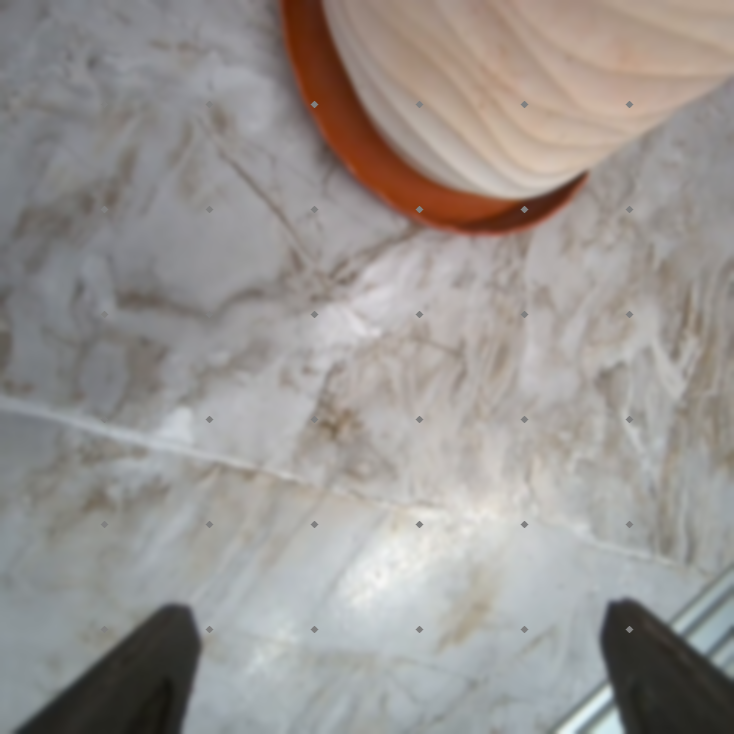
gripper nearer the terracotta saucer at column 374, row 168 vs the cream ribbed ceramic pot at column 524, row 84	cream ribbed ceramic pot
